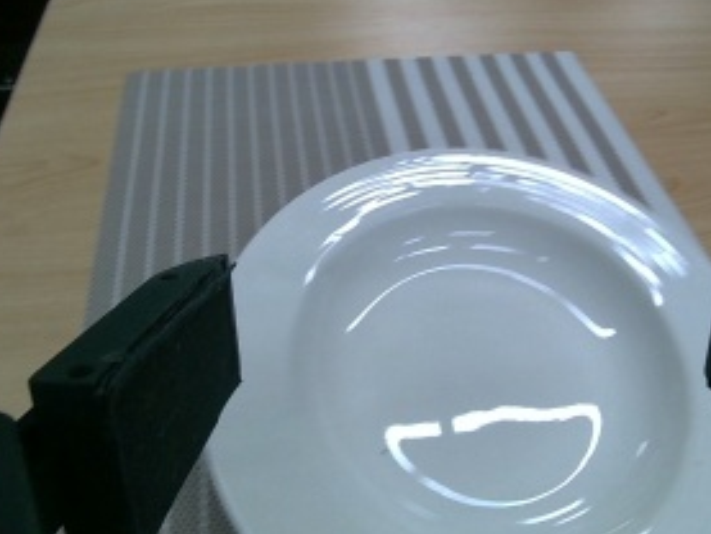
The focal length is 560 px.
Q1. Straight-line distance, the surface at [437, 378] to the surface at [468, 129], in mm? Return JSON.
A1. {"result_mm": 170}

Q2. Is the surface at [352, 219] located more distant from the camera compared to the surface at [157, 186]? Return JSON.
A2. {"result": false}

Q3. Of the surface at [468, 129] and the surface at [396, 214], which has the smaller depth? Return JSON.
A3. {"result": "surface at [396, 214]"}

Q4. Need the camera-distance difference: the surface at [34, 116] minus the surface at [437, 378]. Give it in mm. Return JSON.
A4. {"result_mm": 113}

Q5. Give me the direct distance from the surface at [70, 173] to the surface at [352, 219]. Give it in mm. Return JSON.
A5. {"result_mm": 164}

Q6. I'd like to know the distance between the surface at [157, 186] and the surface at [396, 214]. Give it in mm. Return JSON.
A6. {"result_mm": 134}

